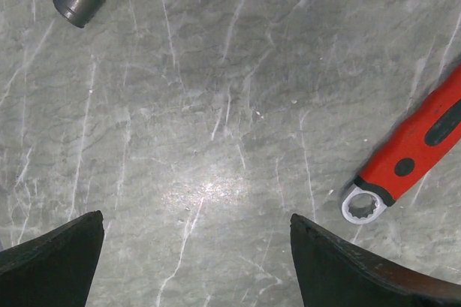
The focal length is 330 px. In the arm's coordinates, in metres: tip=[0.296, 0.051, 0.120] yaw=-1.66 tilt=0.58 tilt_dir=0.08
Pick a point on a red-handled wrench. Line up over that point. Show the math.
Red-handled wrench: at (435, 135)
Spot straight below the gripper: (217, 161)
Gap right in the image ≈ 0.146 m
Gap up in the image ≈ 0.027 m
Image right, in the arm's axes = (cos(yaw), sin(yaw)) = (cos(-1.66), sin(-1.66)) = (-0.089, -0.996)
Image up, in the arm's axes = (-sin(yaw), cos(yaw)) = (0.996, -0.089)
Move = gap right * image right + gap up * image up = 0.146 * (-0.089, -0.996) + 0.027 * (0.996, -0.089) = (0.014, -0.148) m
Target = tip + move = (0.296, 0.051) + (0.014, -0.148) = (0.310, -0.097) m
Length of the move = sqrt(0.014^2 + (-0.148)^2) = 0.149 m
Lined up before moving (within 0.02 m)? 0.149 >= 0.02, so no
